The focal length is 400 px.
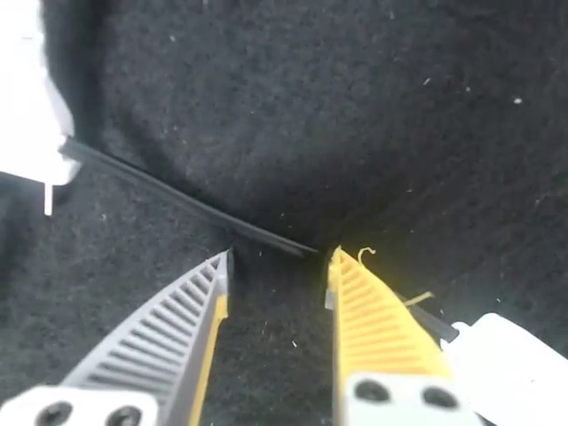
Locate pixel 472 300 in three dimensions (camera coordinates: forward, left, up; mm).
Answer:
(126, -62, -29)

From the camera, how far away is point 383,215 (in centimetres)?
11.2

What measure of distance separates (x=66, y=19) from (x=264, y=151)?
0.052 metres

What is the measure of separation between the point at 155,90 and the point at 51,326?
7.9 centimetres

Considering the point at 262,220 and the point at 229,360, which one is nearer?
the point at 262,220

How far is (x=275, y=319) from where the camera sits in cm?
12.6

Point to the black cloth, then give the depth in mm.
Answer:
(399, 106), 99 mm

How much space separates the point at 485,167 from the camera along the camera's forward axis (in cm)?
10.7

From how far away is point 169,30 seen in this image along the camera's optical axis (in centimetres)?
8.9

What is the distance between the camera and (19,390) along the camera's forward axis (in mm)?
133

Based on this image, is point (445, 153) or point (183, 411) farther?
point (445, 153)

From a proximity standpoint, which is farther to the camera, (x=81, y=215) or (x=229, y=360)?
(x=229, y=360)

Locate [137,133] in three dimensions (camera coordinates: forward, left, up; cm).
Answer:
(9.8, 3.3, 1.8)

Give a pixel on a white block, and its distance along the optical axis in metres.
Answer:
(515, 364), 0.135 metres

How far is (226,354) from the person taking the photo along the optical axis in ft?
0.427

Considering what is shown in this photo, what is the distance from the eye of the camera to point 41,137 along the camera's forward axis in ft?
0.273

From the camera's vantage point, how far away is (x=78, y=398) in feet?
0.231

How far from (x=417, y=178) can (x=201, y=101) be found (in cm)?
5.9

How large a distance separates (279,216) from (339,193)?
0.017 m
